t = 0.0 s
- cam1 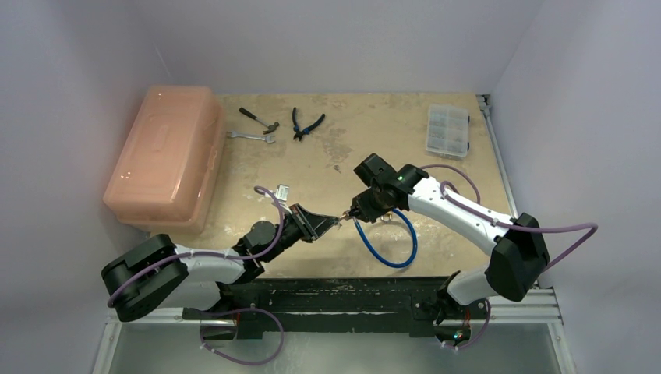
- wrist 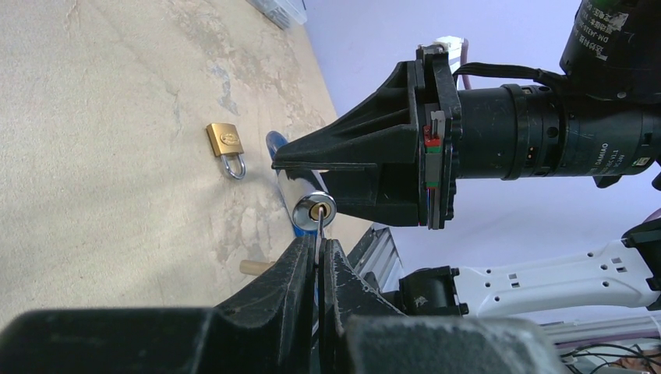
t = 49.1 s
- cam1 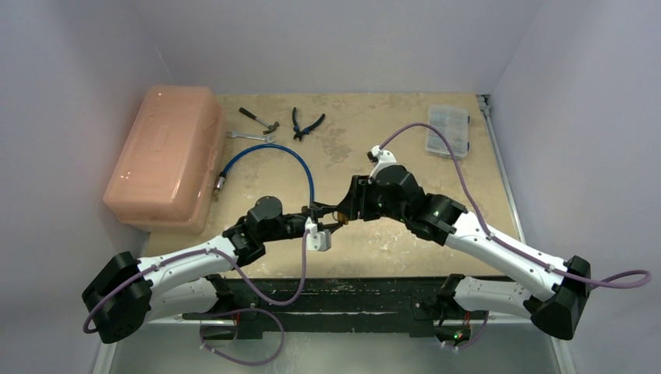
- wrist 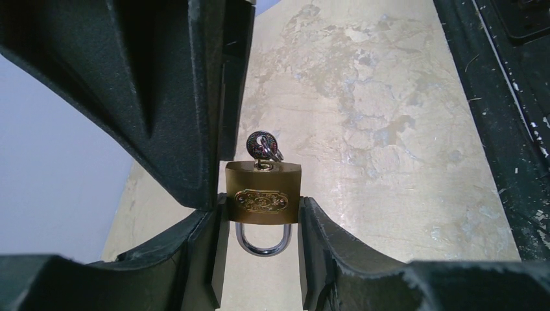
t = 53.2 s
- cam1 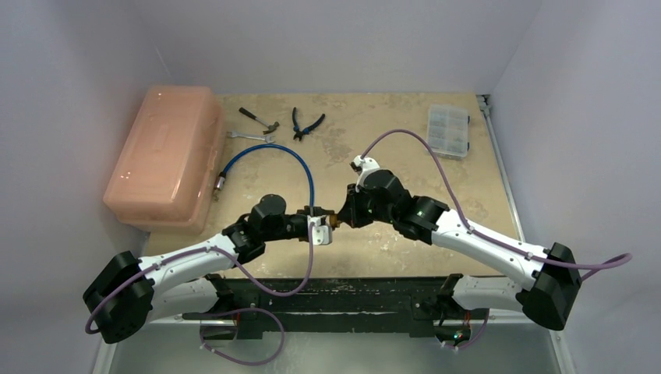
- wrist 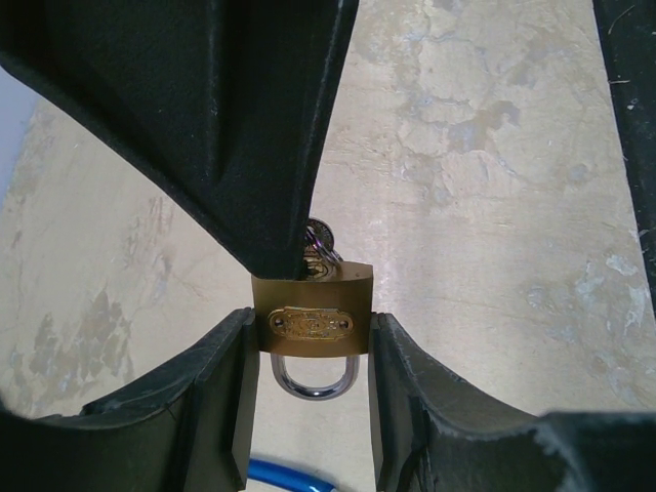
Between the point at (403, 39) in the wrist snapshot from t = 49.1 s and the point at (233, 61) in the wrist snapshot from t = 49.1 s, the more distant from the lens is the point at (403, 39) in the wrist snapshot from t = 49.1 s.
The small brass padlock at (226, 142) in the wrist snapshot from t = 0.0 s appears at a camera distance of 0.328m.
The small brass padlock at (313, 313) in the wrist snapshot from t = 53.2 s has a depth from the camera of 0.134m.
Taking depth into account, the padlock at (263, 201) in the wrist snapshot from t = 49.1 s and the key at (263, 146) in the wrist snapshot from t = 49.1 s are 0.027m apart.
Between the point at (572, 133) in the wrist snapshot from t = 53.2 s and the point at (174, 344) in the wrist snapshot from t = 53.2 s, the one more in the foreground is the point at (572, 133) in the wrist snapshot from t = 53.2 s.
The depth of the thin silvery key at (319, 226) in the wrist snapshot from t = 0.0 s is 0.171m.
